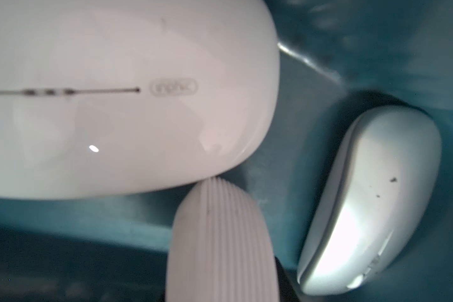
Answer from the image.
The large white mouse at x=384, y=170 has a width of 53 mm.
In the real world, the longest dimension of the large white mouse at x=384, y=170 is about 101 mm.
